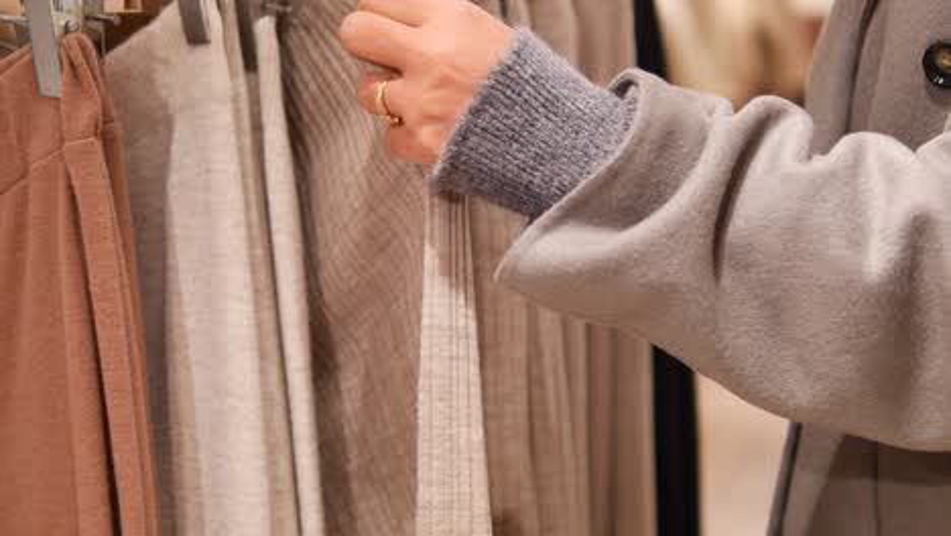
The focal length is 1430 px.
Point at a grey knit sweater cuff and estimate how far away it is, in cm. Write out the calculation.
Pixel: (533, 132)
Edge pixels: (437, 189), (602, 88)
Apparent span = sqrt((602 - 437)**2 + (189 - 88)**2) = 193 px
Physical span ~ 10.5 cm
Distance = focal length * physical span / apparent span = 1430 * 10.5 / 193 = 77.8 cm
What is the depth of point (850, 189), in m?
0.753
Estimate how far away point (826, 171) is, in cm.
75.5
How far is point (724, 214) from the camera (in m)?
0.763
